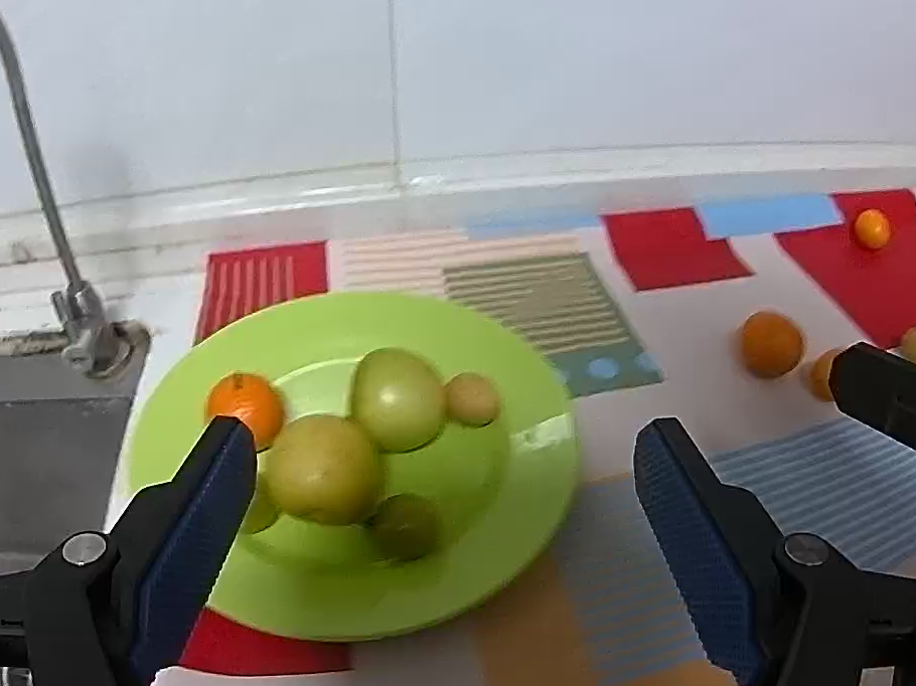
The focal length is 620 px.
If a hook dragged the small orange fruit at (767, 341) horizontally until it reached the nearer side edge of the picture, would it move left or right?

right

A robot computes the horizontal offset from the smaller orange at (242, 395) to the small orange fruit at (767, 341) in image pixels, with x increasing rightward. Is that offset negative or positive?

positive

